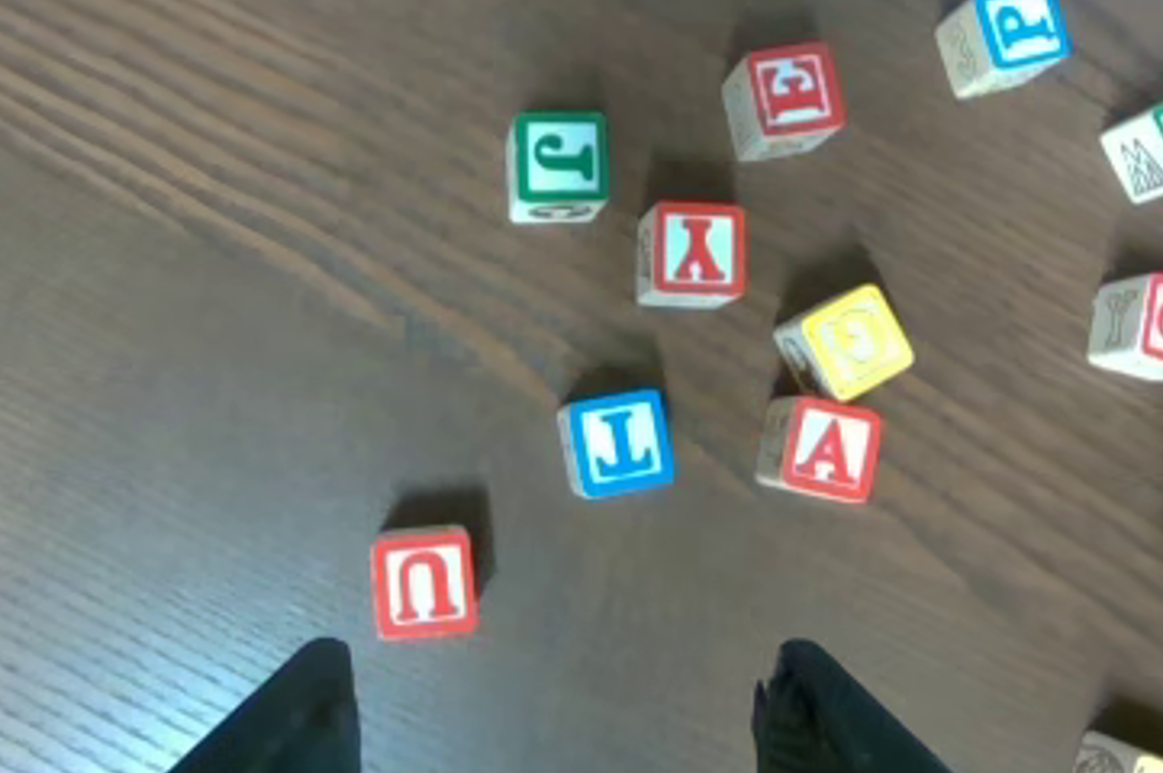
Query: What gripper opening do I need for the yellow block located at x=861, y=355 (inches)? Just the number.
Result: 1.2
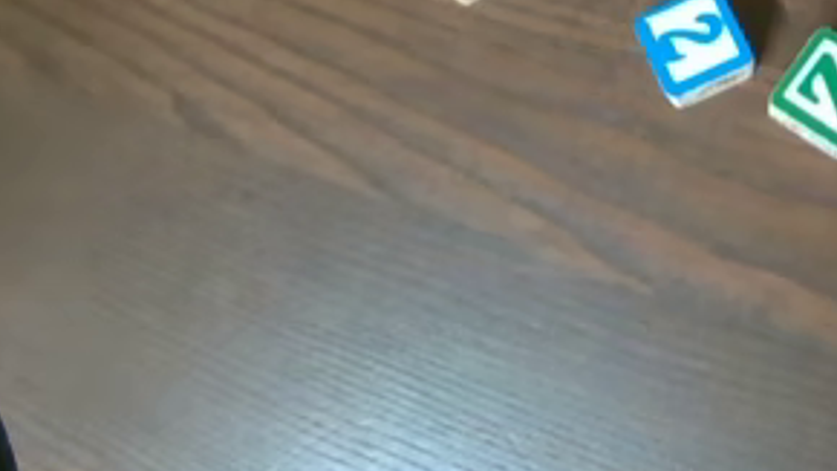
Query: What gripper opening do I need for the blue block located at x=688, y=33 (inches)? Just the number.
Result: 1.2
